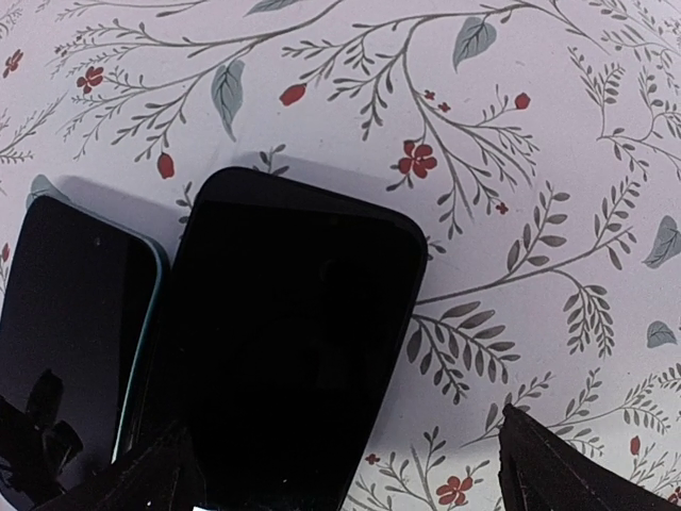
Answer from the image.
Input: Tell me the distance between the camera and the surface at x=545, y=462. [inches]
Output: 3
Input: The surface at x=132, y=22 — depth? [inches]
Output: 5
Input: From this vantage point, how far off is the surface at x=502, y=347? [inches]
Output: 4
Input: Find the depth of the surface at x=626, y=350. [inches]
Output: 4
